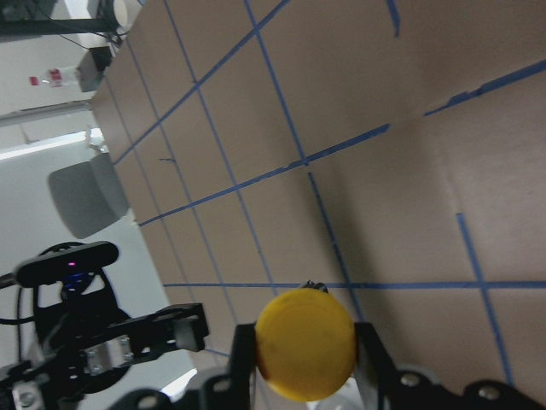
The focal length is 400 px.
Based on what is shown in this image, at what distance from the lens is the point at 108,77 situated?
4.006 ft

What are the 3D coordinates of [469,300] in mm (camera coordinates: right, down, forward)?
(269, 131, 548)

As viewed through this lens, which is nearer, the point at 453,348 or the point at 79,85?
the point at 453,348

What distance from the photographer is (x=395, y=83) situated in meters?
0.522

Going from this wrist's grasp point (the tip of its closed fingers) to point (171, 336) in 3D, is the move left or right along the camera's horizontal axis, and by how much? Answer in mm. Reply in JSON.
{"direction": "left", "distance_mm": 92}

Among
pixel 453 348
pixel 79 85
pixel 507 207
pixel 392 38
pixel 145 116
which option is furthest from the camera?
pixel 79 85

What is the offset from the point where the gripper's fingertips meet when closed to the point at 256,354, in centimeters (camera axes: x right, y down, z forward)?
(-1.9, -0.2, -1.3)

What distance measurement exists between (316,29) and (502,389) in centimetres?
57.4

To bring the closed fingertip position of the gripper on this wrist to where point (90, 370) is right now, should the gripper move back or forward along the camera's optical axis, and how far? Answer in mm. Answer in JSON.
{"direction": "forward", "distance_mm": 120}

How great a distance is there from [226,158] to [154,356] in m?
0.626

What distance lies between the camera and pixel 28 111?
1320mm

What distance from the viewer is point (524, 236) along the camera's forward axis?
465 mm

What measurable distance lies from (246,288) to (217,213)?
0.679ft

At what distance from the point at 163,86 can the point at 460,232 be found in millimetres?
772

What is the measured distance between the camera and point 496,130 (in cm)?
45.0

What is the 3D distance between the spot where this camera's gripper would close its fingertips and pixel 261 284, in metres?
0.805

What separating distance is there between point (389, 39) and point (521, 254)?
1.024 ft

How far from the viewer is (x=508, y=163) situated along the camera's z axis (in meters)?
0.452

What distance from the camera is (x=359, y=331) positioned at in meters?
0.147

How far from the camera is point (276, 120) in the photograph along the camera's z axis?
0.718 meters

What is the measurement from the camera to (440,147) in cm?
50.6

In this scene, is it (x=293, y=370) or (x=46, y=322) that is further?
(x=46, y=322)

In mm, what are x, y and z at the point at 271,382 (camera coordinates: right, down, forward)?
(-1, 65, 145)

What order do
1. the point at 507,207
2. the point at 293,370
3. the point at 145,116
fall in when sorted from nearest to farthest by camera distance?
the point at 293,370, the point at 507,207, the point at 145,116

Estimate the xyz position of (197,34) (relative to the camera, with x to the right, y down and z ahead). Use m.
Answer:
(-0.157, -0.347, 0.807)

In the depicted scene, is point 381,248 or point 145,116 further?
point 145,116

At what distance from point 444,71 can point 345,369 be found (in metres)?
0.431
